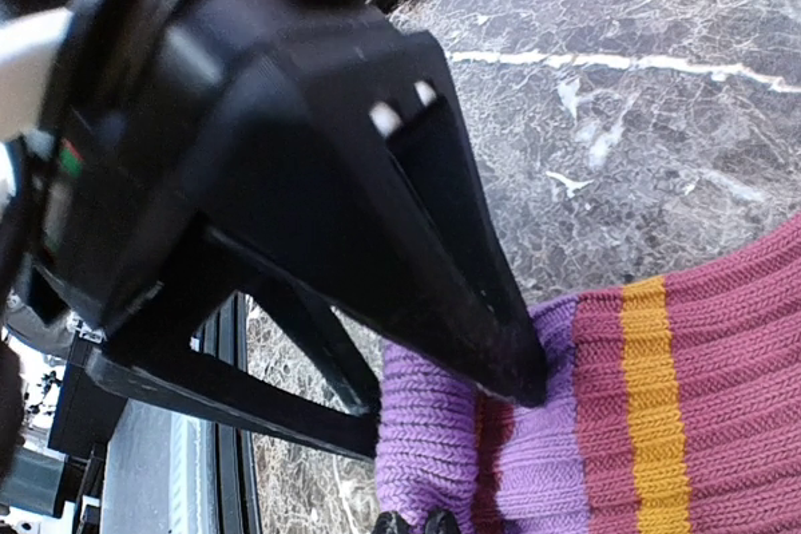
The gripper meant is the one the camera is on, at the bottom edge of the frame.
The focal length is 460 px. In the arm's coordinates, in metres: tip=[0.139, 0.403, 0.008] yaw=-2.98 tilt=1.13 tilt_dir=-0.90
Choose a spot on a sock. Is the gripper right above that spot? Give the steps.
Sock: pixel (678, 481)
Going straight down, the gripper lands at: (464, 528)
Gap right in the picture ≈ 0.056 m
Gap up in the picture ≈ 0.006 m
Picture right, in the arm's axes = (cos(yaw), sin(yaw)) = (cos(-2.98), sin(-2.98)) = (-0.987, -0.161)
Picture up, in the arm's axes = (-sin(yaw), cos(yaw)) = (0.161, -0.987)
Move = gap right × picture right + gap up × picture up = 0.056 × (-0.987, -0.161) + 0.006 × (0.161, -0.987) = (-0.054, -0.015) m
Target = tip + move = (0.139, 0.403) + (-0.054, -0.015) = (0.085, 0.388) m
Length of the move = √((-0.054)² + (-0.015)²) = 0.056 m
Lined up (within 0.02 m)? 0.056 ≥ 0.02, so no
